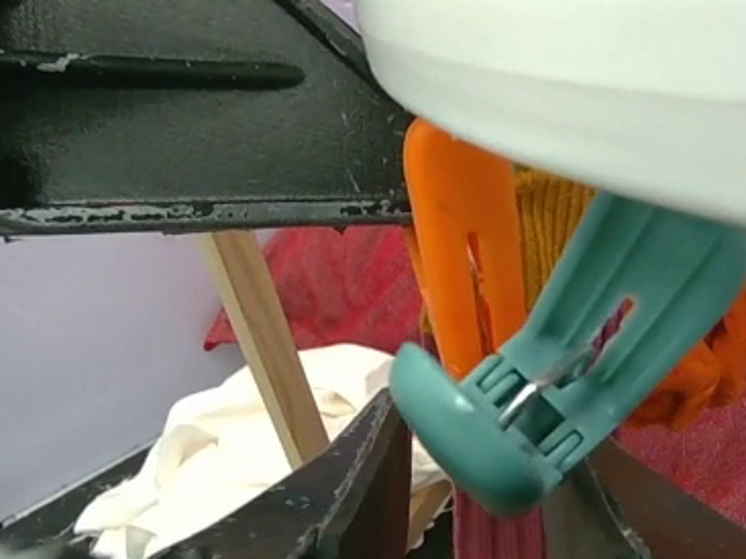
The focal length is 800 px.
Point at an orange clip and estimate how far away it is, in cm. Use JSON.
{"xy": [465, 243], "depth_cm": 11.6}
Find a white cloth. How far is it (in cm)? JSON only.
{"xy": [217, 455], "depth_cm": 55.8}
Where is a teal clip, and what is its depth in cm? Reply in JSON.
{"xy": [512, 427], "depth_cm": 9.9}
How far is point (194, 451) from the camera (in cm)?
57.7
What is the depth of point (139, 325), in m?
0.711
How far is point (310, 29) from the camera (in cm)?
12.1
